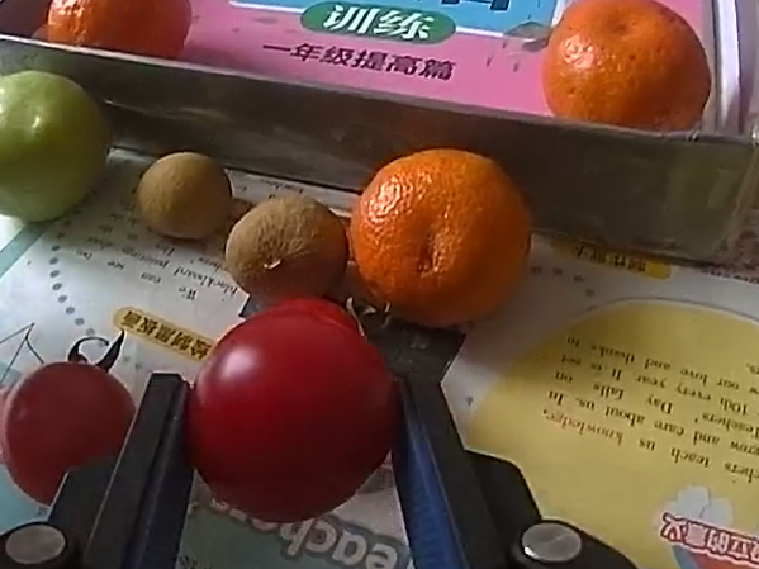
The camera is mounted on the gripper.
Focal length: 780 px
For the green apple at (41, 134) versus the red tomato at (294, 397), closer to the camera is the red tomato.
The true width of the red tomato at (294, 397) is 0.031 m.
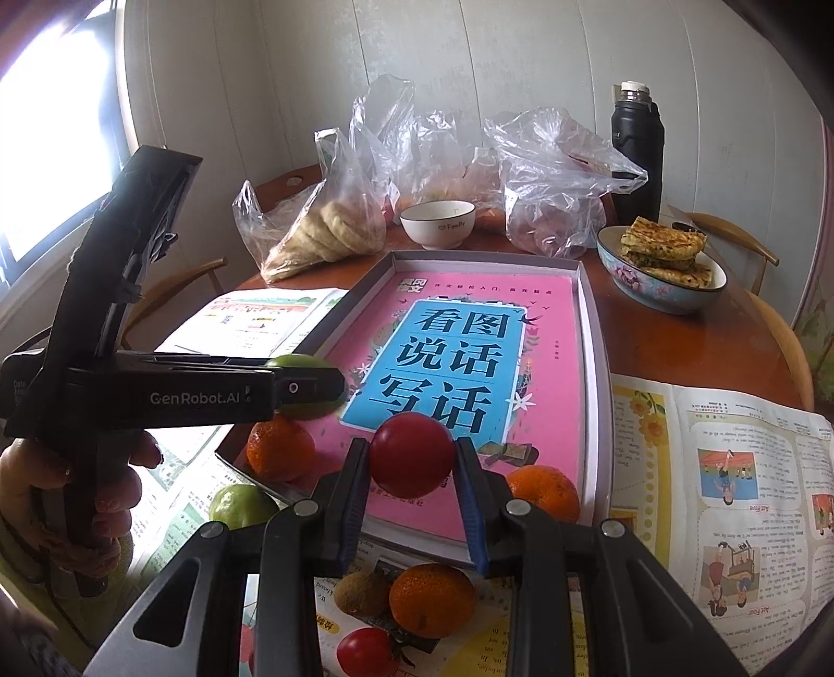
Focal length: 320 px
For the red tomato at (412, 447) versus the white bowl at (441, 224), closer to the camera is the red tomato.
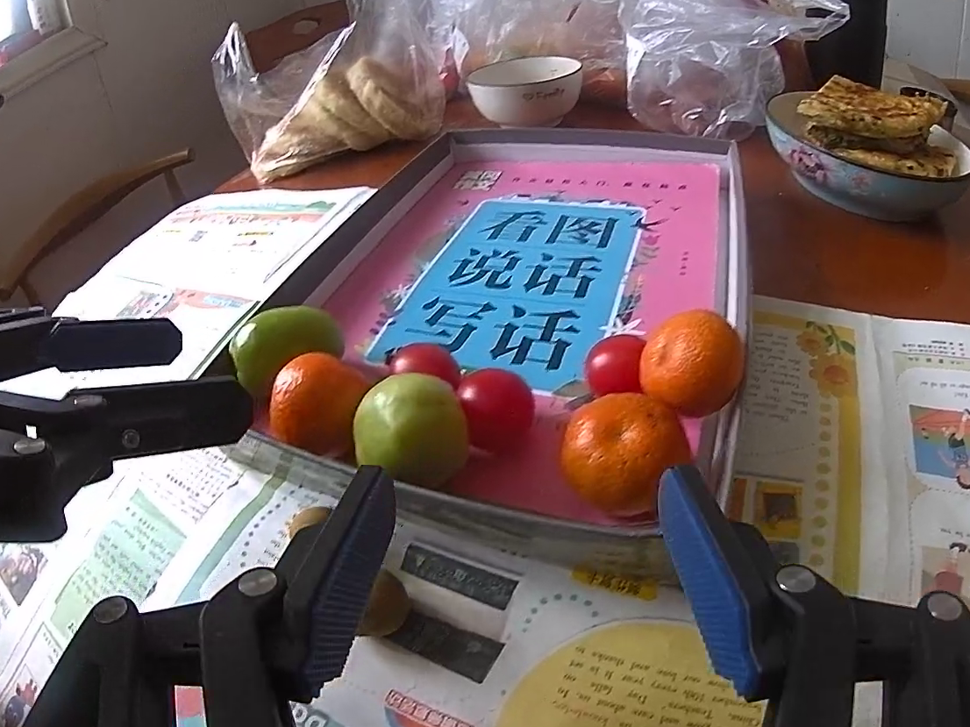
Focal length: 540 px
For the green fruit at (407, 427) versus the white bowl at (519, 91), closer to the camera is the green fruit.
